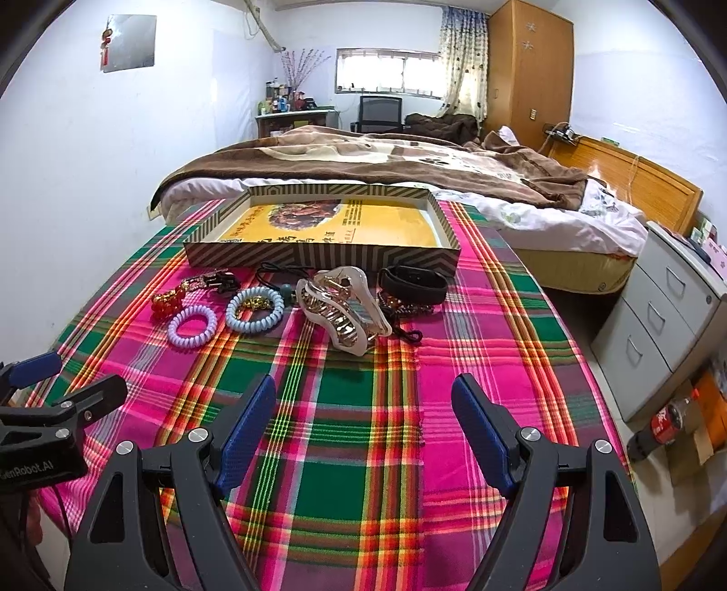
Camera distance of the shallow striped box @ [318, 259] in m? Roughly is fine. 0.29 m
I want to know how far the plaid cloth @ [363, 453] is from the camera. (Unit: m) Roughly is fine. 0.15 m
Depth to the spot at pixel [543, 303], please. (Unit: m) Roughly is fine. 0.27 m
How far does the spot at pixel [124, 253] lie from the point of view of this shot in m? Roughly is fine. 1.10 m
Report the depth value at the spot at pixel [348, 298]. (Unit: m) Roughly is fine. 0.21 m
